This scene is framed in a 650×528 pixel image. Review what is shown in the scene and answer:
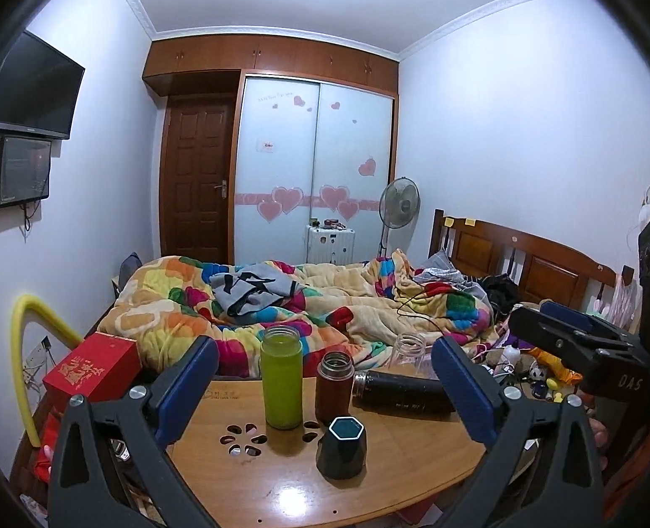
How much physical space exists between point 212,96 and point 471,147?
2.58m

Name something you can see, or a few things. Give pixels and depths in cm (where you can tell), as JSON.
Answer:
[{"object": "green bottle", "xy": [282, 377], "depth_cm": 33.1}, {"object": "flower-shaped cutout", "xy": [246, 439], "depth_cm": 32.7}, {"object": "wooden table", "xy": [284, 493]}, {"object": "brown bottle", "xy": [334, 389], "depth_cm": 36.1}, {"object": "dark hexagonal cup", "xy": [342, 453], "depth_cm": 25.9}, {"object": "clear jar", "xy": [407, 350]}]

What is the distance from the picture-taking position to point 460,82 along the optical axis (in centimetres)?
133.7

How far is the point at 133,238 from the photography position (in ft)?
6.30

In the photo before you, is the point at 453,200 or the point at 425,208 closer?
the point at 453,200

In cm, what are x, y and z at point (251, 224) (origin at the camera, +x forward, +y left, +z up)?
(220.5, 65.3, 34.7)

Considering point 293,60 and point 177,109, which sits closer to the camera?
point 293,60

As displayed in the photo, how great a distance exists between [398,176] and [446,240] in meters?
0.95

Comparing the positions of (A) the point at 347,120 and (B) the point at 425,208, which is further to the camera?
(A) the point at 347,120

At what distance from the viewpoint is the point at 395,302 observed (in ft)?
3.40

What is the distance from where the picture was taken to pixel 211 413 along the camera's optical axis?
36.6 cm

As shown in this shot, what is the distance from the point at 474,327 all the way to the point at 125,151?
8.706 ft

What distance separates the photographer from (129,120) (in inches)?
57.98

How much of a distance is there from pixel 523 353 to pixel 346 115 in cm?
227.7

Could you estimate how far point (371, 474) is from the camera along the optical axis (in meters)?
0.28

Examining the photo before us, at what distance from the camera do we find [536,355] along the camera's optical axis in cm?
63.0

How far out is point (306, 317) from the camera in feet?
2.69

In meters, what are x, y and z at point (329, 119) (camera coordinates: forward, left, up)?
(2.087, -0.038, 1.313)
